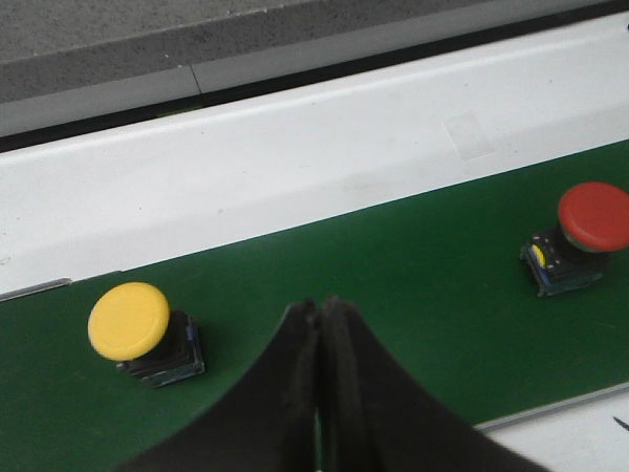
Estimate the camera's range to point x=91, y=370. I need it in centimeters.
About 30.9cm.
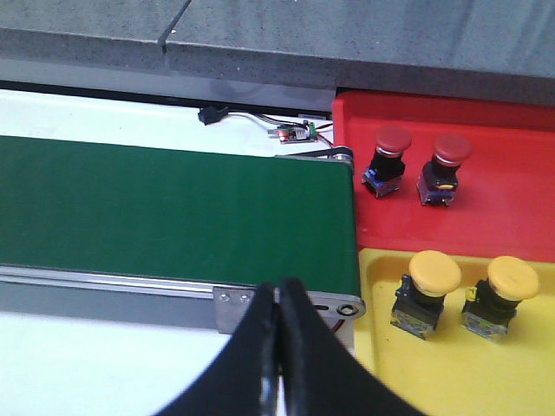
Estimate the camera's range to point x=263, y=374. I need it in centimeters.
About 7.1cm.
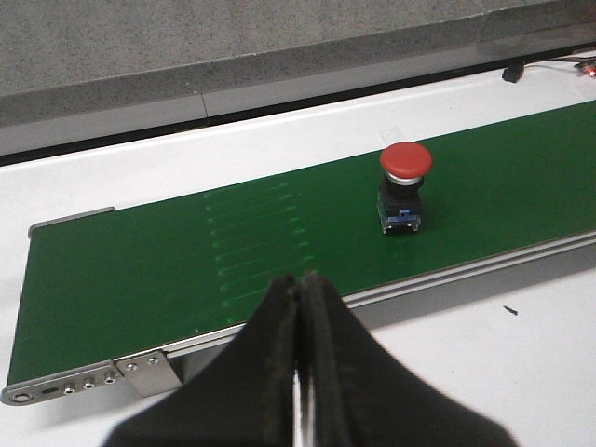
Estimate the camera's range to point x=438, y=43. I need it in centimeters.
About 59.5cm.
